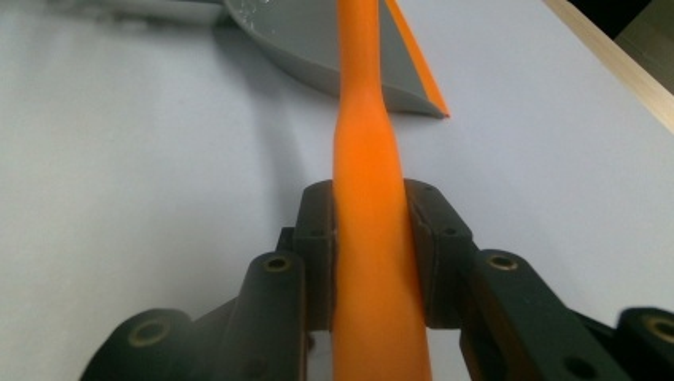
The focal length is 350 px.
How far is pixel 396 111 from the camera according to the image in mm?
227

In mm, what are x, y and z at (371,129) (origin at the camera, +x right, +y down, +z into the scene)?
(9, -16, 90)

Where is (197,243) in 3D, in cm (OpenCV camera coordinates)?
(-6.1, 2.4, 15.2)

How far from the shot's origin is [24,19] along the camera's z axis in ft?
0.72

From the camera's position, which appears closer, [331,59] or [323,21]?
[331,59]

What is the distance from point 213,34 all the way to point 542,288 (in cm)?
25.7

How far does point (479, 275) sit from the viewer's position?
0.06m

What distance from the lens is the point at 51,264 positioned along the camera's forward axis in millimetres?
137

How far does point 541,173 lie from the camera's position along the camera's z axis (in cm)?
21.9

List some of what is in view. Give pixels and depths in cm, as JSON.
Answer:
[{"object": "handle", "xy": [361, 135], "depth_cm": 8.9}]

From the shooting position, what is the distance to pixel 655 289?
0.592 feet

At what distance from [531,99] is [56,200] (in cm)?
30.9

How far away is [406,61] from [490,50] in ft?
0.33

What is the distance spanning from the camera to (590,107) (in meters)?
0.28

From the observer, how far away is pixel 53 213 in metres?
0.15

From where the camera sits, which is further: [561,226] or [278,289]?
[561,226]

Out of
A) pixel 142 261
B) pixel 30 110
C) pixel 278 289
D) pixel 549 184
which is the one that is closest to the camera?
pixel 278 289

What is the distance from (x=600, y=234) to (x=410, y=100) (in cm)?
13.4
